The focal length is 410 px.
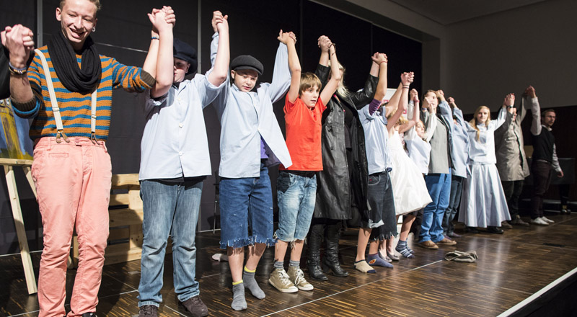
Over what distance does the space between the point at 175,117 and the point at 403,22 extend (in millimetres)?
7670

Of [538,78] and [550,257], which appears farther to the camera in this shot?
[538,78]

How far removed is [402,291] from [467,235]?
9.09 feet

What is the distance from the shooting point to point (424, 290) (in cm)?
266

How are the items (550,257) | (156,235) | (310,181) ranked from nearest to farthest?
(156,235) → (310,181) → (550,257)

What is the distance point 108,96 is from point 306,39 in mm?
5322

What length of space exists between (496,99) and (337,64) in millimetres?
7874

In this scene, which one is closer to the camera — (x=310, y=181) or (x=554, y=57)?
(x=310, y=181)

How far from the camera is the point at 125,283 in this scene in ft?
9.21

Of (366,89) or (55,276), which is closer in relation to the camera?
(55,276)

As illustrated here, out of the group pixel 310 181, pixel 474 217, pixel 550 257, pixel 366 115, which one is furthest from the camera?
pixel 474 217

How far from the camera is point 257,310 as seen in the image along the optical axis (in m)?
2.23

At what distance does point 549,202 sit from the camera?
763 centimetres

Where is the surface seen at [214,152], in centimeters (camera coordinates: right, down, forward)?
(-100, -8, 559)

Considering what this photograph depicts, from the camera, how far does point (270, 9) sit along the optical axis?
620cm

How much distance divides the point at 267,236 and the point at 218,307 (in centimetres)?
47

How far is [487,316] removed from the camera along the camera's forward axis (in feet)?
7.18

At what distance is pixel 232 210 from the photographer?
226 cm

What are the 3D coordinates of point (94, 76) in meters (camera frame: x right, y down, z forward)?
(-0.81, -0.34, 1.71)

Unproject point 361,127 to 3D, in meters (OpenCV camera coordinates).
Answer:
(0.53, -0.22, 2.99)

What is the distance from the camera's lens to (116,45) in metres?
4.60

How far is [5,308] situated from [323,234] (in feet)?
6.61

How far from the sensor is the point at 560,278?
2.98 meters
